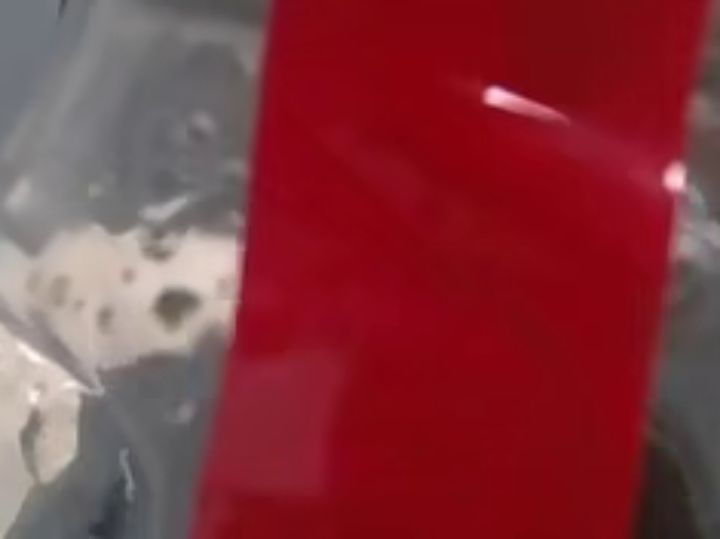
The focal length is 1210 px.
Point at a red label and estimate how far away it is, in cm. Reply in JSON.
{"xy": [421, 375], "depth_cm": 6.5}
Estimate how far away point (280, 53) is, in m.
0.069
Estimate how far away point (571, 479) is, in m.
0.065
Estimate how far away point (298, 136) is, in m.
0.068
